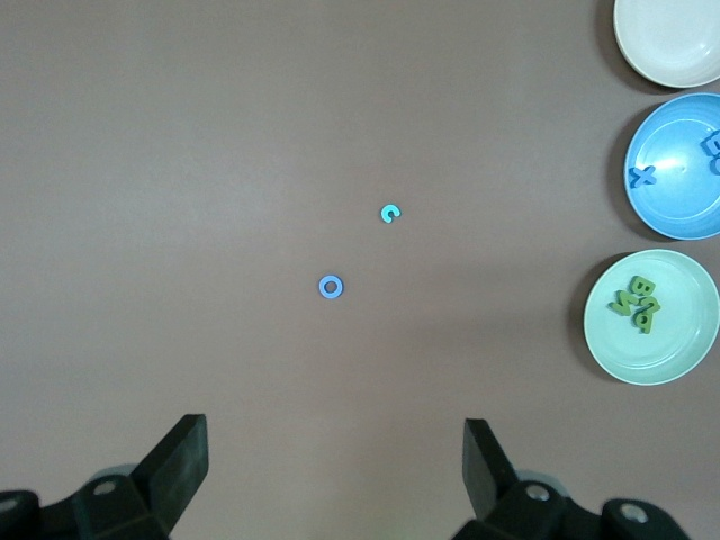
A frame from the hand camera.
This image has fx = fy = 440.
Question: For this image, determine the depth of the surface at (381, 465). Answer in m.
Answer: It's about 0.656 m away.

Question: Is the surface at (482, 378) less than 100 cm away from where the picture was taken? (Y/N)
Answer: Y

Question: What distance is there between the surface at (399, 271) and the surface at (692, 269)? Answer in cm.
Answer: Around 41.9 cm, point to point.

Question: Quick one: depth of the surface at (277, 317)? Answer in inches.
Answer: I'd estimate 24.7 in.

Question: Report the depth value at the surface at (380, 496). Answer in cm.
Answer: It's roughly 66.1 cm from the lens.

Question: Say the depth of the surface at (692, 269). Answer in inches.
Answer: The camera is 24.3 in from the surface at (692, 269).

